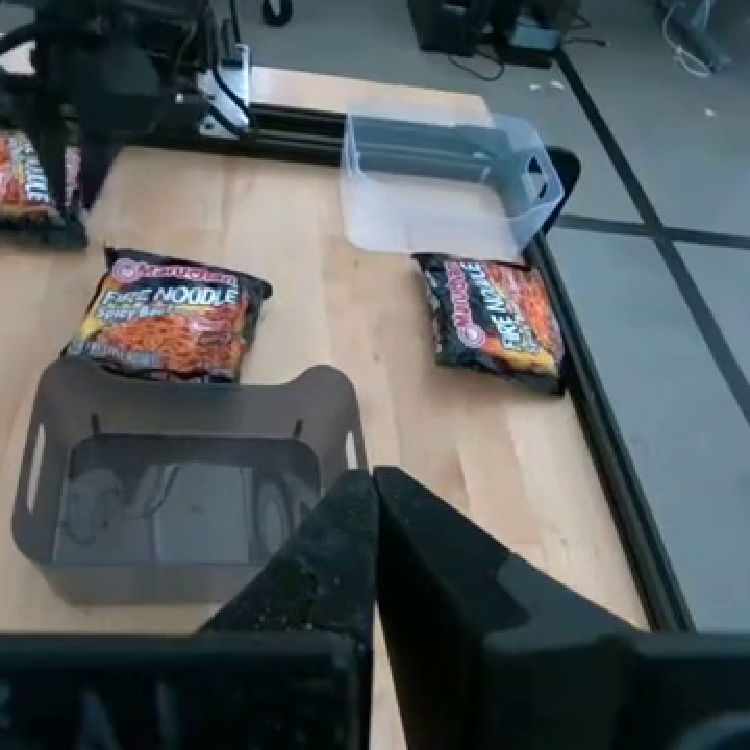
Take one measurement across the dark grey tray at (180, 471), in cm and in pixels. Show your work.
True span ≈ 14.2 cm
Edges: (185, 600), (193, 384)
Apparent span = √((193 − 185)² + (600 − 384)²) = 216 px
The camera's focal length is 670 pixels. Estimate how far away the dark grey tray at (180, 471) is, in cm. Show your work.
Depth = focal length × true span / apparent span = 670 × 14.2 / 216 = 44.0 cm
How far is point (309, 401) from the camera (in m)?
0.466
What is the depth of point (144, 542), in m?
0.433
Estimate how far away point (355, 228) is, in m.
0.659
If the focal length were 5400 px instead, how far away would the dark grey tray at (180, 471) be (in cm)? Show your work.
Depth = focal length × true span / apparent span = 5400 × 14.2 / 216 = 355.0 cm
